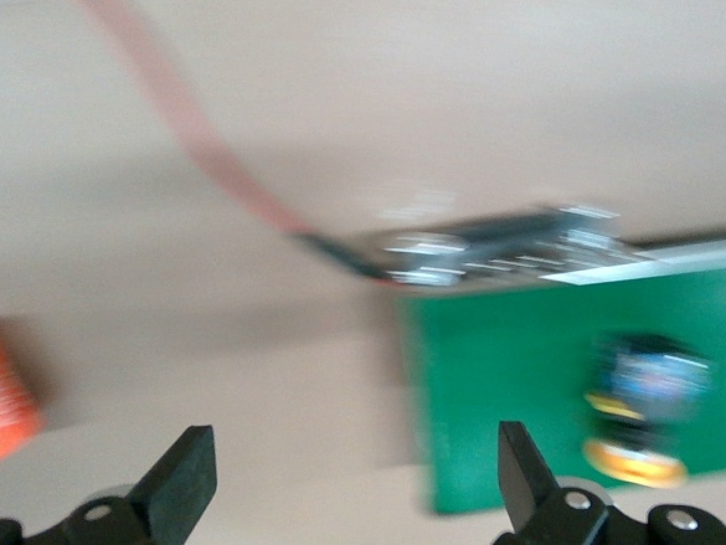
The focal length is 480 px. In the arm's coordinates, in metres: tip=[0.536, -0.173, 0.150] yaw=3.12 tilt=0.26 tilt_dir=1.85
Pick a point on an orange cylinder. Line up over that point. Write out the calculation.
Orange cylinder: pixel (15, 415)
Spot straight below the gripper: (353, 268)
Gap right in the image ~ -0.218 m
Gap up in the image ~ -0.080 m
Image right, in the arm's axes = (cos(yaw), sin(yaw)) = (cos(3.12), sin(3.12)) = (-1.000, 0.022)
Image up, in the arm's axes = (-sin(yaw), cos(yaw)) = (-0.022, -1.000)
Move = gap right * image right + gap up * image up = -0.218 * (-1.000, 0.022) + (-0.080) * (-0.022, -1.000) = (0.220, 0.075) m
Goal = tip + move = (0.536, -0.173) + (0.220, 0.075) = (0.756, -0.098) m
Length of the move = sqrt(0.220**2 + 0.075**2) = 0.232 m
Lined up to begin with (within 0.02 m)? 0.232 >= 0.02, so no
